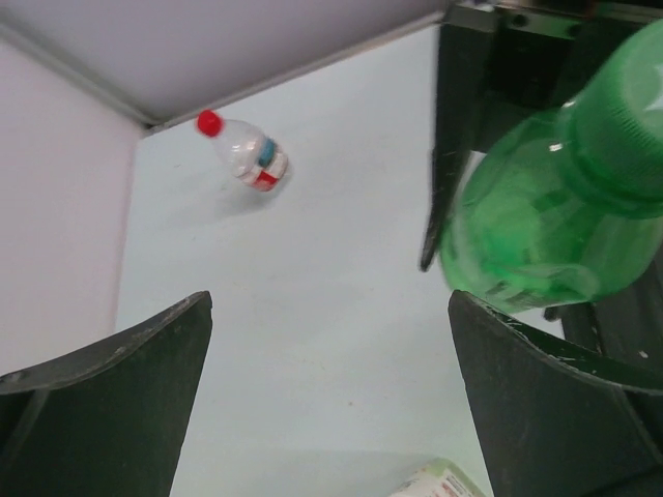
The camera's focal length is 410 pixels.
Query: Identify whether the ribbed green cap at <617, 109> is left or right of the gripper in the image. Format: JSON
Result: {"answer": "right"}
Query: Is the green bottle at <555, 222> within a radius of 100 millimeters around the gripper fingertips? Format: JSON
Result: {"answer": true}
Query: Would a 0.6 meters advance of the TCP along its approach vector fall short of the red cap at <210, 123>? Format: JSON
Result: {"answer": false}
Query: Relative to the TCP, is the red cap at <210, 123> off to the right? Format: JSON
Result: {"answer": false}
